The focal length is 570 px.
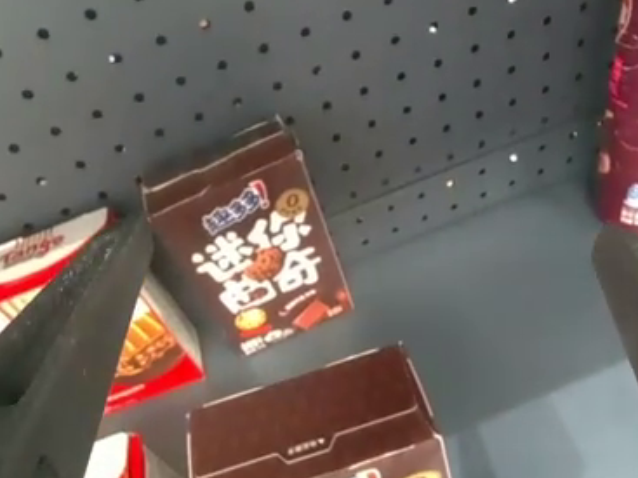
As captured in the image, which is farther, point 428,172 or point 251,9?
point 428,172

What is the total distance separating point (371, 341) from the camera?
1.313 ft

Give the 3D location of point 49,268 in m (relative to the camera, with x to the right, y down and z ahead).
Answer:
(-0.148, 0.016, 0.316)

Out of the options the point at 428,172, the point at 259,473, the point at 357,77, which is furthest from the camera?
the point at 428,172

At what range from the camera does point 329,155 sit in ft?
1.26

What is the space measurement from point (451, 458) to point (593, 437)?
0.08 metres

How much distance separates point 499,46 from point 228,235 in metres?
0.21

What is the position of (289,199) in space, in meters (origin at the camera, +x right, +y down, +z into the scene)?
(-0.017, -0.023, 0.340)

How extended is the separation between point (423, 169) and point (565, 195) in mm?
127

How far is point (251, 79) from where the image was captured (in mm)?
337

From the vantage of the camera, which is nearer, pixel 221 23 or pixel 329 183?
pixel 221 23

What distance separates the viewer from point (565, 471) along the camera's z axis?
0.31m

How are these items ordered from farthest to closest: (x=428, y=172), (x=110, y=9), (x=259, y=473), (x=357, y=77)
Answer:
(x=428, y=172) → (x=357, y=77) → (x=110, y=9) → (x=259, y=473)

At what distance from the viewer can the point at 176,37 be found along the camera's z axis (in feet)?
1.01

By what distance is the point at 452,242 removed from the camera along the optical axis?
1.456 ft

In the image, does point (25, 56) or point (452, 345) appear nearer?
point (25, 56)

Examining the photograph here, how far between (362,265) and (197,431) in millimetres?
257

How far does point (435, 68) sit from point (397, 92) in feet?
0.09

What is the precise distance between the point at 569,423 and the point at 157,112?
302 millimetres

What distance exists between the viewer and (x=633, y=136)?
0.35 meters

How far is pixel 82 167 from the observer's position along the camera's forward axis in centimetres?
34.2

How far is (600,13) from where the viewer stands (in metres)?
0.37

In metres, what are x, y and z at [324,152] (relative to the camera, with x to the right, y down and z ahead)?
(0.004, -0.057, 0.382)
